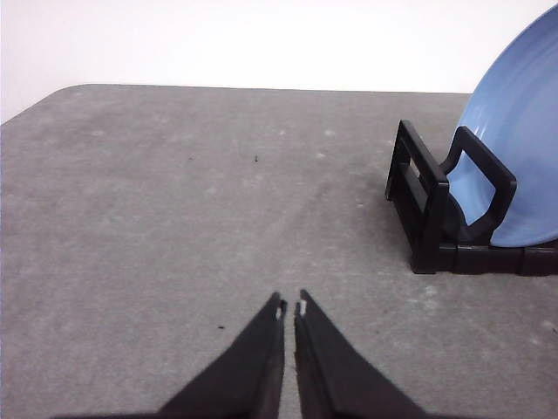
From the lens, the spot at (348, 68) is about 0.69 m away.
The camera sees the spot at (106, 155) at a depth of 0.47 m.
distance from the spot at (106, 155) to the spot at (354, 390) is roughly 0.47 m
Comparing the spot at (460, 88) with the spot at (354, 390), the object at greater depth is the spot at (460, 88).
